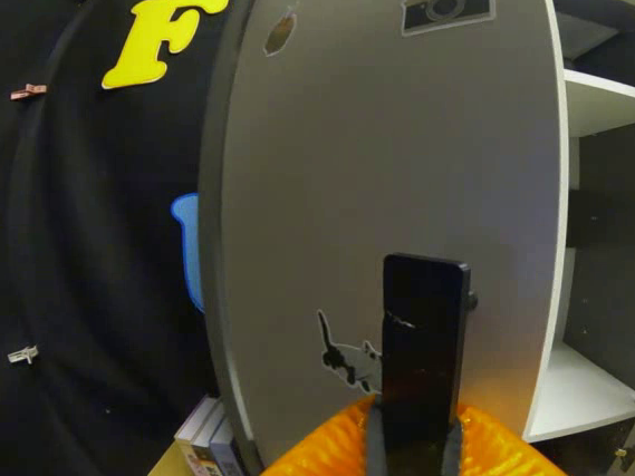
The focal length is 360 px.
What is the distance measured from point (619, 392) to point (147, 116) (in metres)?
0.991

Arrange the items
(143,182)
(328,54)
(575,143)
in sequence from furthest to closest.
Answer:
1. (143,182)
2. (575,143)
3. (328,54)

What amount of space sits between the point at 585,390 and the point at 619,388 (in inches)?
2.35

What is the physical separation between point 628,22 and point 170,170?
81.5 cm

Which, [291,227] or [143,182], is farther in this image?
[143,182]

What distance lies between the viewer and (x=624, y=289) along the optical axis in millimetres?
372

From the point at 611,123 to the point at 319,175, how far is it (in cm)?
45.9

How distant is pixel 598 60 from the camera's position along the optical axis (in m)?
0.379

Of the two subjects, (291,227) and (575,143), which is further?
(575,143)

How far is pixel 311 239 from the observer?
0.619ft

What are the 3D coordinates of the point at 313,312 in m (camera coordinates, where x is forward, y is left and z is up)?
(0.191, 0.003, -0.046)

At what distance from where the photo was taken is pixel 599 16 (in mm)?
275

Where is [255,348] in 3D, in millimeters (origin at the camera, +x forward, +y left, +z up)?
(233, 46, -84)

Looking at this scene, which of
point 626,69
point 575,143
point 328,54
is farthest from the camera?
point 575,143

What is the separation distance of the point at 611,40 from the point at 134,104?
0.897 m

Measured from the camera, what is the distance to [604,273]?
423 mm

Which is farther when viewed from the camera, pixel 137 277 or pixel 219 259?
pixel 137 277

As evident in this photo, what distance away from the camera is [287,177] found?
0.659ft

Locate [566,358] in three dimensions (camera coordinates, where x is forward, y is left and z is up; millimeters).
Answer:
(462, -406, -238)

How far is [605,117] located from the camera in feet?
1.097

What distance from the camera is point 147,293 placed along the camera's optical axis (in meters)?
0.678

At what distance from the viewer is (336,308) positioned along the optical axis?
17.9cm
